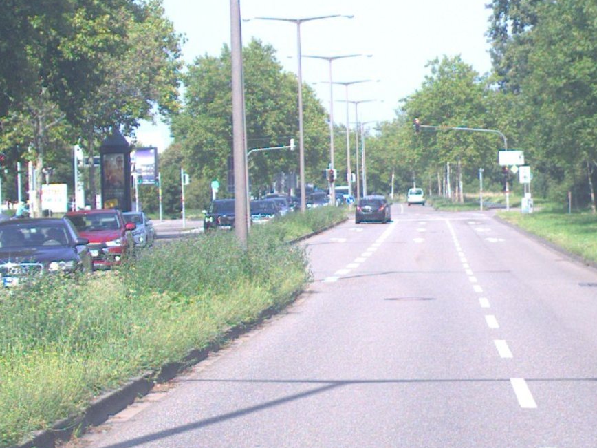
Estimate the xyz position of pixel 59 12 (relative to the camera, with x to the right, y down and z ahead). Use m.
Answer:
(-6.35, -5.58, 62.85)

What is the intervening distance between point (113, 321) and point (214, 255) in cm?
887

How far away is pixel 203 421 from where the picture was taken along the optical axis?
16.6 metres

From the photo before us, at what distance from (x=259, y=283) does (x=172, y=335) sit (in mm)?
9781

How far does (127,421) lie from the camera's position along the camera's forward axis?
16607 mm

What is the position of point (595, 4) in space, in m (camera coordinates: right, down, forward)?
(8.37, -6.14, 66.15)

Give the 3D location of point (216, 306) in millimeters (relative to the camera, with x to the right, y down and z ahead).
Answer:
(-875, 876, 25273)

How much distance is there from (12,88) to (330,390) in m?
58.4

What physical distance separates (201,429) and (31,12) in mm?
46796

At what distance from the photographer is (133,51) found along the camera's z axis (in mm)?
75643

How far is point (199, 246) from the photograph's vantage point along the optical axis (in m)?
30.2

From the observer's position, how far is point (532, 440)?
15223mm

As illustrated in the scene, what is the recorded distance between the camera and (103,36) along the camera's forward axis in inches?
2928

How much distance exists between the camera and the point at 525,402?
60.1ft

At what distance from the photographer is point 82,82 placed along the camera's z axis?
250 feet

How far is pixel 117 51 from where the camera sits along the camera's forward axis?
74.6m
